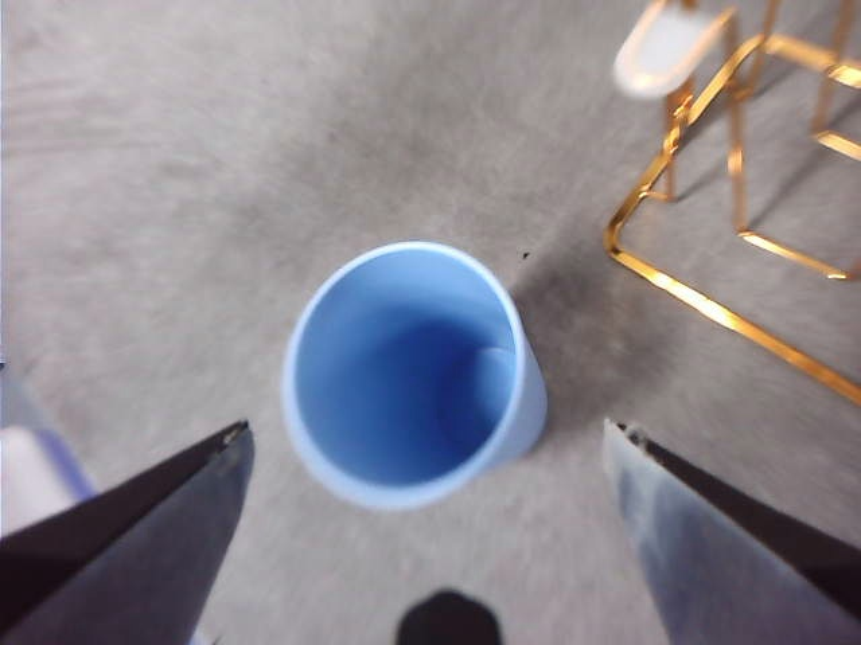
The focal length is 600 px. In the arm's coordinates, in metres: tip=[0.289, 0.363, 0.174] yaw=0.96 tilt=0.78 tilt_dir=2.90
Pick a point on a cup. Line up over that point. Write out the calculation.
Cup: at (413, 390)
Where the gripper would land: (495, 463)
Offset right in the image ≈ -0.056 m
Offset up in the image ≈ 0.043 m
Image right, in the arm's axes = (cos(yaw), sin(yaw)) = (cos(0.96), sin(0.96)) = (0.574, 0.819)
Image up, in the arm's axes = (-sin(yaw), cos(yaw)) = (-0.819, 0.574)
Move = offset right · image right + offset up · image up = -0.056 · (0.574, 0.819) + 0.043 · (-0.819, 0.574) = (-0.067, -0.021) m
Target = tip + move = (0.289, 0.363) + (-0.067, -0.021) = (0.222, 0.342) m
Length of the move = √((-0.067)² + (-0.021)²) = 0.070 m
Lined up already (within 0.02 m)? 0.070 ≥ 0.02, so no
